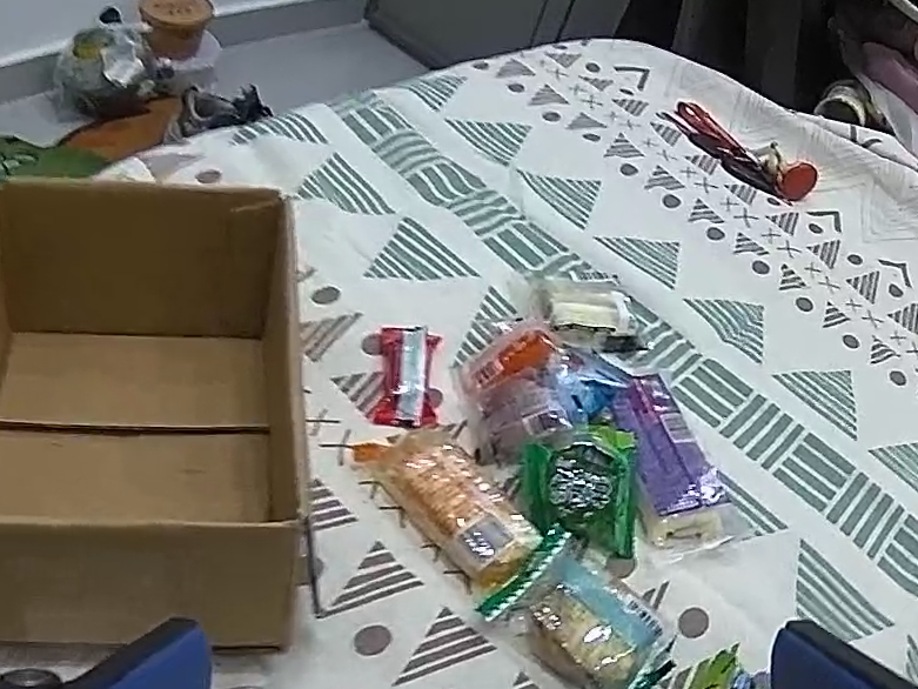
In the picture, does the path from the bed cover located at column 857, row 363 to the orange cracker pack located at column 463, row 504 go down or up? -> down
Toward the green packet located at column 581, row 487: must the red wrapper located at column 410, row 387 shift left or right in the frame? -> right
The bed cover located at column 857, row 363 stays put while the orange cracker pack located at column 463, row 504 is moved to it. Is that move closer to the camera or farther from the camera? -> farther
